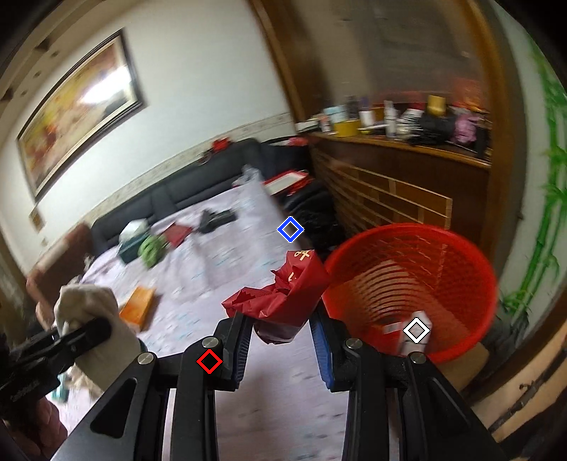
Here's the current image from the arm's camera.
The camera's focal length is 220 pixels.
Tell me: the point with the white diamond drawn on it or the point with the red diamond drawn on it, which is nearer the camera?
The point with the red diamond drawn on it sits closer.
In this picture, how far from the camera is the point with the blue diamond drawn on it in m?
I'd estimate 0.456 m.
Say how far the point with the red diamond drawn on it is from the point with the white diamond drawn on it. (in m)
approx 0.327 m
